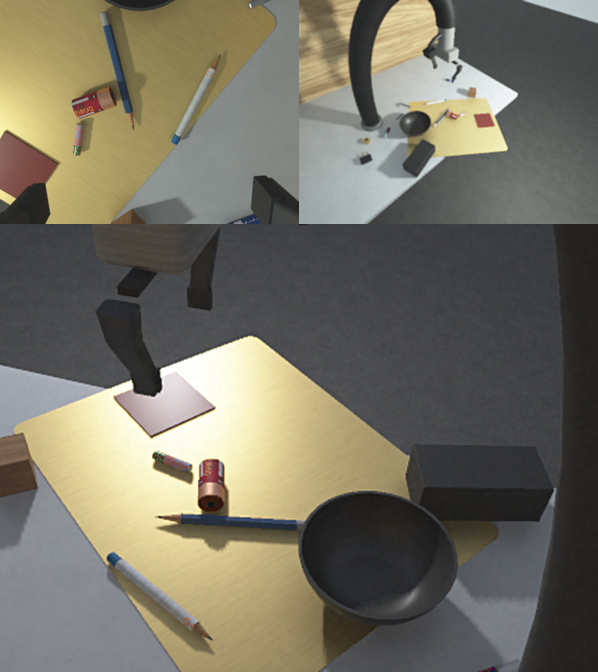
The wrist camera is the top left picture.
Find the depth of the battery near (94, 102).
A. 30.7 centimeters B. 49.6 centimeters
A
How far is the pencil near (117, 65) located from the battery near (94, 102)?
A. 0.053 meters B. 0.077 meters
A
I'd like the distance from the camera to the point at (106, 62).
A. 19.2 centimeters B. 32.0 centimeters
B
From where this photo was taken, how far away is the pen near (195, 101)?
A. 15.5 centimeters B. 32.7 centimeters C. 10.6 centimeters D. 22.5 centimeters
B
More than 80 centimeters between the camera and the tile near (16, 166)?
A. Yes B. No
B
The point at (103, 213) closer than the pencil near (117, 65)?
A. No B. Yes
A
